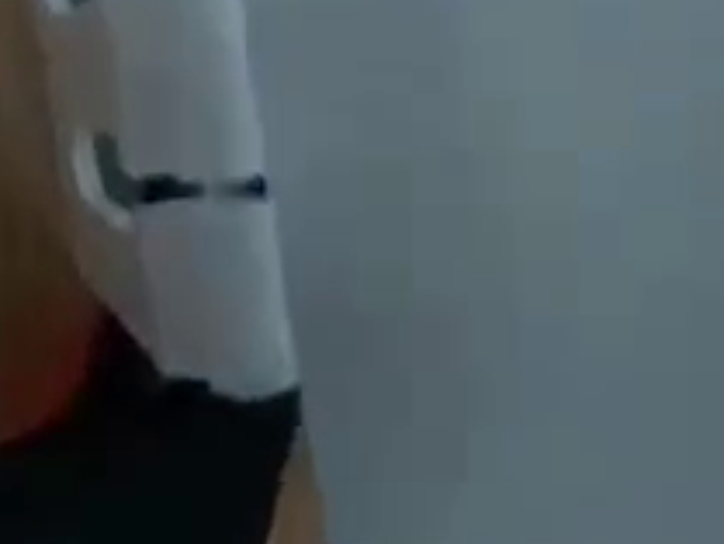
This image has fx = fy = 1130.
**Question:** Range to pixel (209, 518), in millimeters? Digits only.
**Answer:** 91

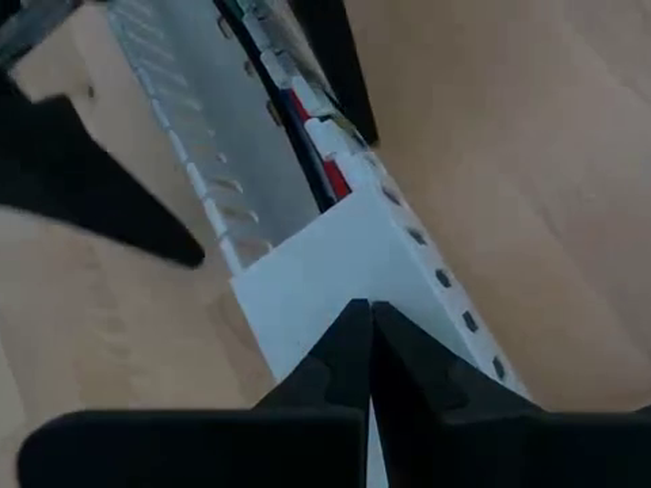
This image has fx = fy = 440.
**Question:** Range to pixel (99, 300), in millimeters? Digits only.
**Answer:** 222

